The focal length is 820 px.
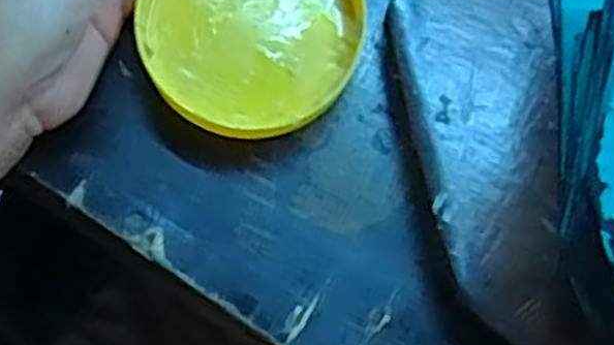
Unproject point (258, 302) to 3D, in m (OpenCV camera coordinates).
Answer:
(-0.019, 0.051, 0.323)

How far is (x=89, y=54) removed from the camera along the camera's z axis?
1.046 ft

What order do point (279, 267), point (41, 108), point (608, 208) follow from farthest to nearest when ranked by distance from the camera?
point (279, 267) > point (41, 108) > point (608, 208)

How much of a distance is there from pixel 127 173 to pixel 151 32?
0.192ft

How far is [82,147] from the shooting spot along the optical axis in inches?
13.27

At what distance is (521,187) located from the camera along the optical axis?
0.33 m

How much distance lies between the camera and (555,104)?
33.5 cm

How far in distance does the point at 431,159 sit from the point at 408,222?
30 mm

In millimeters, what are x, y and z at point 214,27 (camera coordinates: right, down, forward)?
(-39, -61, 343)

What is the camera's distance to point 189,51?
13.39 inches

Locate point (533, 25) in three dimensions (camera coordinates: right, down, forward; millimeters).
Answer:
(92, -60, 344)

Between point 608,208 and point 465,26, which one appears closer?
point 608,208

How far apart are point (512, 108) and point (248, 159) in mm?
107

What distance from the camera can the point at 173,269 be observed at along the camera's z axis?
325 mm

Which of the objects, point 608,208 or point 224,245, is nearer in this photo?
point 608,208

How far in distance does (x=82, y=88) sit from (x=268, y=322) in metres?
0.12

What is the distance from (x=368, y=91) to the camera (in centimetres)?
35.2

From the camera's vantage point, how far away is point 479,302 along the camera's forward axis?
12.33 inches

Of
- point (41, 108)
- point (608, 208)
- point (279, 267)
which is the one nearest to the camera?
point (608, 208)

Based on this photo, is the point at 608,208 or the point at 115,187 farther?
the point at 115,187

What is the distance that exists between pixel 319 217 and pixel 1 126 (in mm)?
129

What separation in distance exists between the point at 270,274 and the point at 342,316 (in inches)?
1.30

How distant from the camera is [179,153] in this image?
338 millimetres
